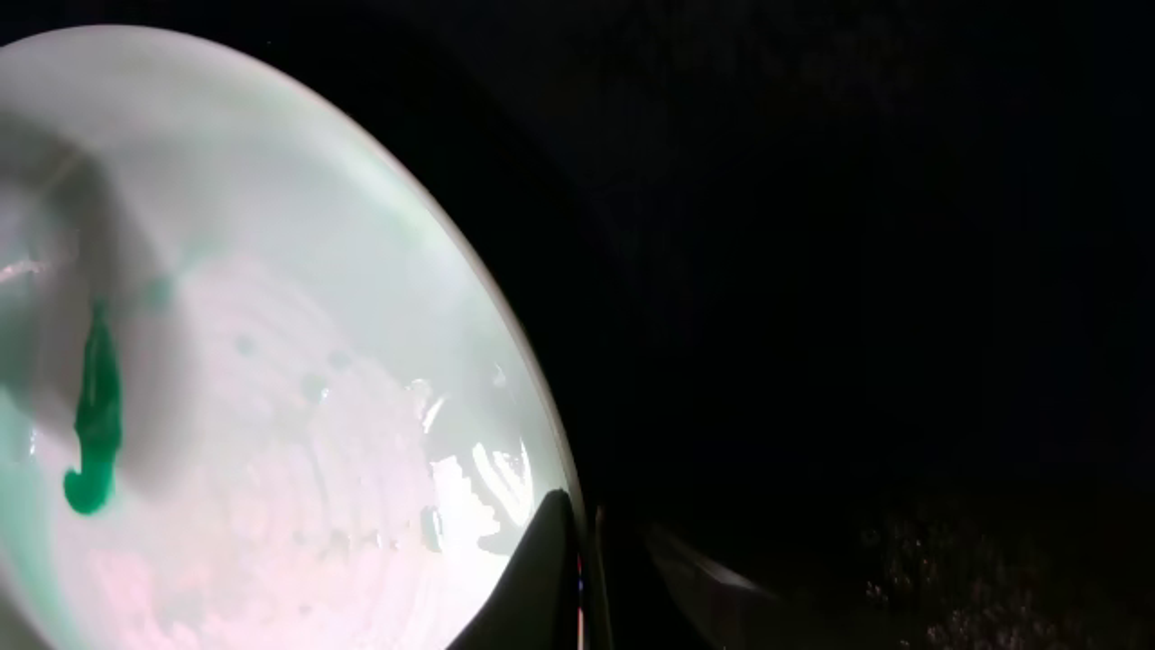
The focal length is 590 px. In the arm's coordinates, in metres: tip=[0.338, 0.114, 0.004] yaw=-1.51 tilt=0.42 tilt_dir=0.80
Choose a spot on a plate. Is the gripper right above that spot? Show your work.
Plate: pixel (271, 325)
Going straight down, the gripper lands at: (591, 505)
Gap right in the picture ≈ -0.070 m
Gap up in the picture ≈ 0.030 m
Picture right, in the arm's axes = (cos(yaw), sin(yaw)) = (cos(-1.51), sin(-1.51)) = (0.061, -0.998)
Picture up, in the arm's axes = (-sin(yaw), cos(yaw)) = (0.998, 0.061)
Move = gap right × picture right + gap up × picture up = -0.070 × (0.061, -0.998) + 0.030 × (0.998, 0.061) = (0.026, 0.072) m
Target = tip + move = (0.338, 0.114) + (0.026, 0.072) = (0.364, 0.186) m
Length of the move = √(0.026² + 0.072²) = 0.077 m
Lined up (within 0.02 m)? 0.077 ≥ 0.02, so no
